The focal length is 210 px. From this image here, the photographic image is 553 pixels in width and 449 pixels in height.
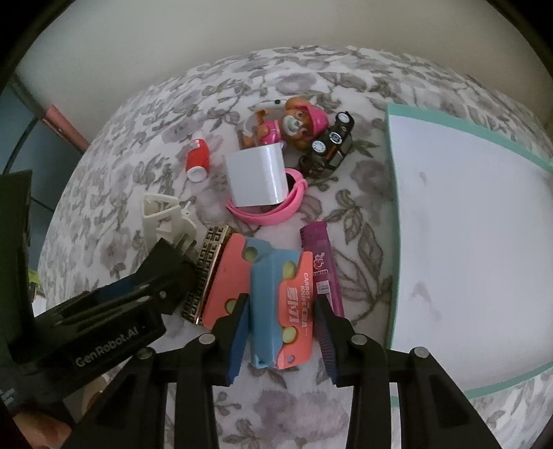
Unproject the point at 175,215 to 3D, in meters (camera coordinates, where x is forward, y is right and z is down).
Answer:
(0.154, -0.083, -0.022)

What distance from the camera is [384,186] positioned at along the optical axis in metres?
0.153

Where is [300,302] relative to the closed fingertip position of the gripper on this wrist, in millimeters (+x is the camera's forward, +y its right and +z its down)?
(-17, 10, -4)

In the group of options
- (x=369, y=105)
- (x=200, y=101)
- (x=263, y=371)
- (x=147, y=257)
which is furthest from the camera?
(x=200, y=101)

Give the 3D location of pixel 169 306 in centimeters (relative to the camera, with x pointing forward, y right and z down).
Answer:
(14.1, -8.4, 4.8)

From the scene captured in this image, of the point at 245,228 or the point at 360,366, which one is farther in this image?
the point at 245,228

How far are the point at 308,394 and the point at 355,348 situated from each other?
0.076 metres

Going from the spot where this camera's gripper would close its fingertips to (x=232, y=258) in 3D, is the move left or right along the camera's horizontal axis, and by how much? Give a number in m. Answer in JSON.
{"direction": "left", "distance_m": 0.033}

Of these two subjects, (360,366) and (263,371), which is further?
(263,371)

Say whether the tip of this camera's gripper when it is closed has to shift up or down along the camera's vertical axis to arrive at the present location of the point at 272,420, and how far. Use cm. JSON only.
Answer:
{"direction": "down", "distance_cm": 9.0}

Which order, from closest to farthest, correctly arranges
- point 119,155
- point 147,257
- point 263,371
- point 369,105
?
point 263,371 → point 147,257 → point 369,105 → point 119,155

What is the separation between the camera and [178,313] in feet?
0.516

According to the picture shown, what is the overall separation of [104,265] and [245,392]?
9.05 inches

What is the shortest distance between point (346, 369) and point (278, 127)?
0.171 m

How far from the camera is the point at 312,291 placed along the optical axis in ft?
0.384

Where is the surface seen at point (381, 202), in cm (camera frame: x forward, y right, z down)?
(14.9, 7.8, -3.1)

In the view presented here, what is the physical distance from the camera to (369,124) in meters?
0.176

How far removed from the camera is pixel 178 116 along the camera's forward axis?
277 mm

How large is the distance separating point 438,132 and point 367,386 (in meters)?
0.222

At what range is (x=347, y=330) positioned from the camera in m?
0.083

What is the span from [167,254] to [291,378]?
0.418 feet

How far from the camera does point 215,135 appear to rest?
0.737 ft

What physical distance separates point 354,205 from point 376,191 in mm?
23

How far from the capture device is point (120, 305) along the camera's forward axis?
0.080 meters

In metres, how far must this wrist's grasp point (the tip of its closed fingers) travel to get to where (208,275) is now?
0.057

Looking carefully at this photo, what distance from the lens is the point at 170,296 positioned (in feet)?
0.446
